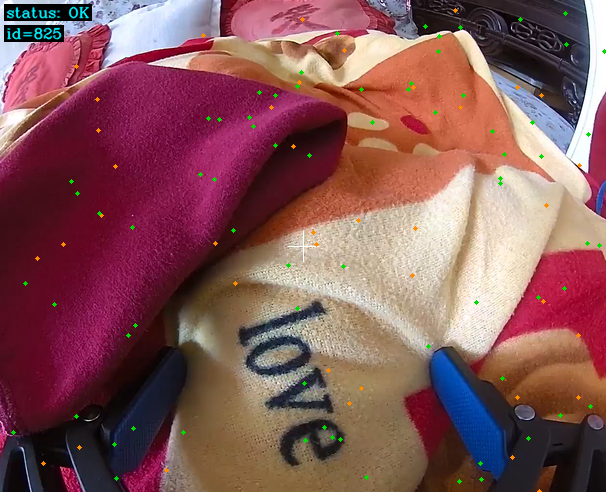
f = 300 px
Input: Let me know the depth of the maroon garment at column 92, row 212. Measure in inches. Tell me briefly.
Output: About 3.1 in.
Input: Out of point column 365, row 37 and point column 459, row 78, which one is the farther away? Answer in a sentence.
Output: That would be point column 365, row 37.
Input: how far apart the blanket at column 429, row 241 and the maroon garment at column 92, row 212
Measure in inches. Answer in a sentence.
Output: They're about 4.6 in apart.
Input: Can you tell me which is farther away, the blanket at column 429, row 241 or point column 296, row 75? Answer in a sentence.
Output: I'd go with point column 296, row 75.
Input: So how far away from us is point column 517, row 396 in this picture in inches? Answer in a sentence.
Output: Point column 517, row 396 sits about 3.2 in away.
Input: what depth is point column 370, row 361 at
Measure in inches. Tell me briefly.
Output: About 3.3 in from the camera.
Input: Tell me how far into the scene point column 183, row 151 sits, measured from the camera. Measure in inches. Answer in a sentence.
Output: Point column 183, row 151 sits about 3.7 in away.
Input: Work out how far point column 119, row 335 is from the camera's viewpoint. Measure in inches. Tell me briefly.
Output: 2.7 in.
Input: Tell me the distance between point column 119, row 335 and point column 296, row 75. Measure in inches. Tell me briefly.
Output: Straight line: 12.1 in.
